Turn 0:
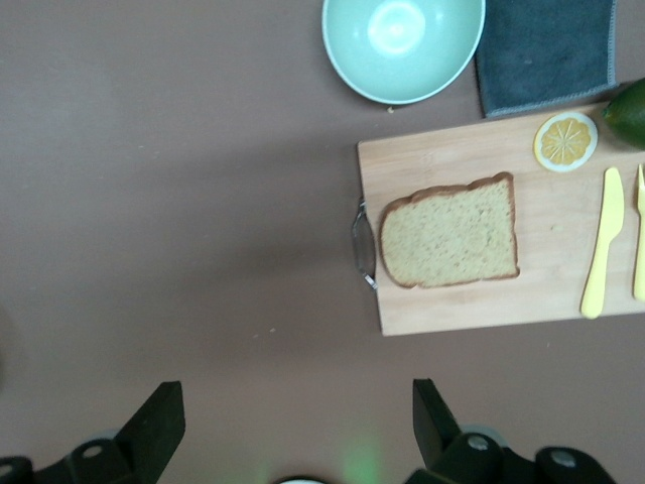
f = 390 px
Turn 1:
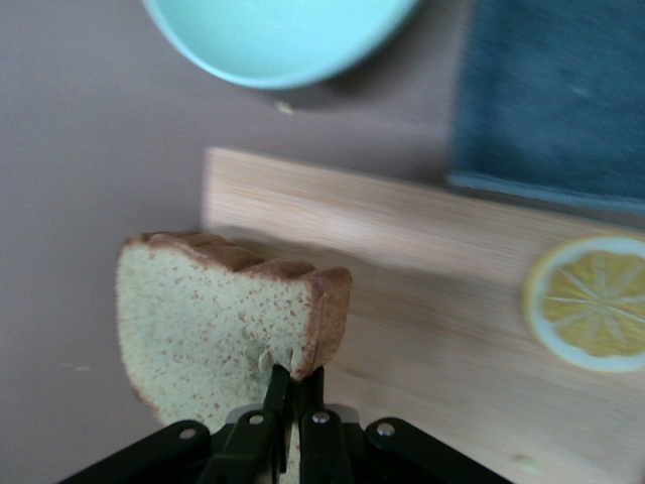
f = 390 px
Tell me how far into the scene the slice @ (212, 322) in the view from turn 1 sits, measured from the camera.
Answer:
Around 0.174 metres
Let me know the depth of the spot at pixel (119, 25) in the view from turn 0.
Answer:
Around 0.388 metres
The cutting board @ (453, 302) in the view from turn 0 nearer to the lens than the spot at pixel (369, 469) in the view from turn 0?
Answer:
Yes
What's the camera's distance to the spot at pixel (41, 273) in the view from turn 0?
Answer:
Around 0.504 metres
